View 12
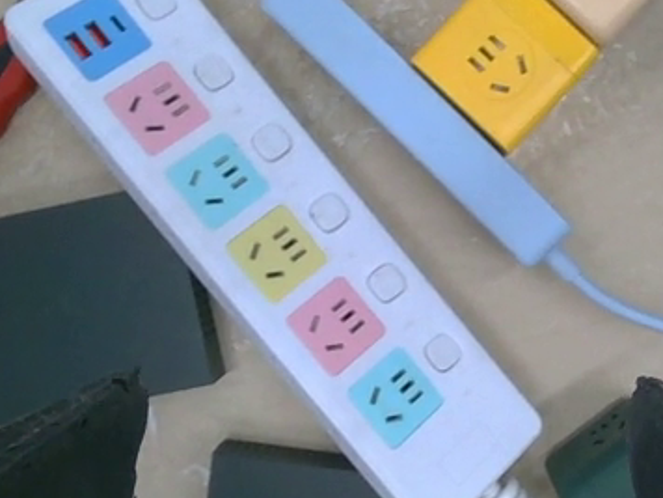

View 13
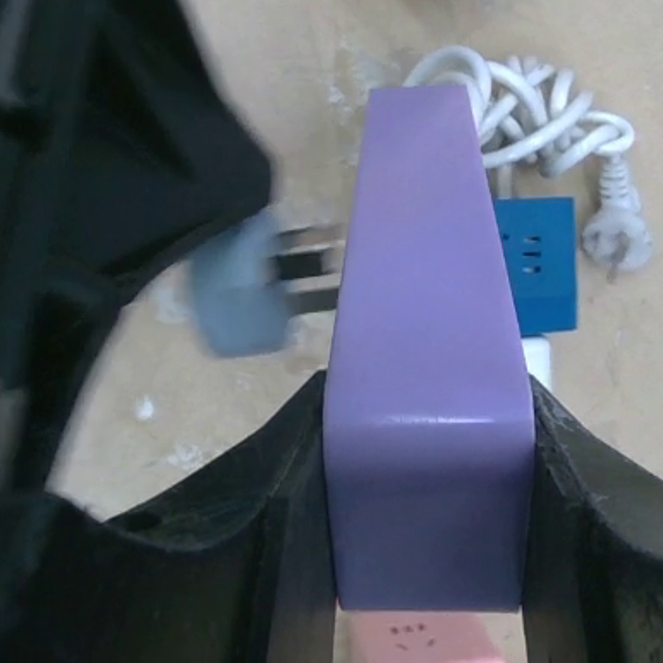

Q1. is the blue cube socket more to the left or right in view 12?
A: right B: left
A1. B

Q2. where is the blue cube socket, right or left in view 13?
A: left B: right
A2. B

